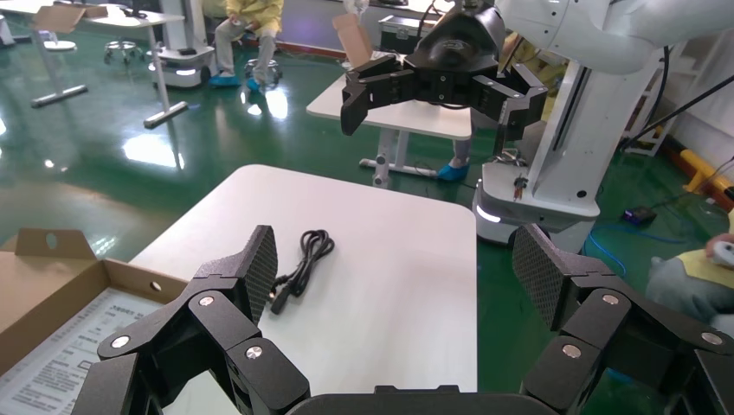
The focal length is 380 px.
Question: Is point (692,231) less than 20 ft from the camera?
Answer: Yep

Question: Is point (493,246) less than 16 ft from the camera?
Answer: Yep

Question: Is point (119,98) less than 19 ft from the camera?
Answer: Yep

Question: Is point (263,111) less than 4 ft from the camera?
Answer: Nope

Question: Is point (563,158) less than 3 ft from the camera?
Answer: Nope

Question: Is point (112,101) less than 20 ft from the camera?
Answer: Yep

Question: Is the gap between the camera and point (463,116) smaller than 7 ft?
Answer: Yep

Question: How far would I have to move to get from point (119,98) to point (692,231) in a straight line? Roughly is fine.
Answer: 15 ft

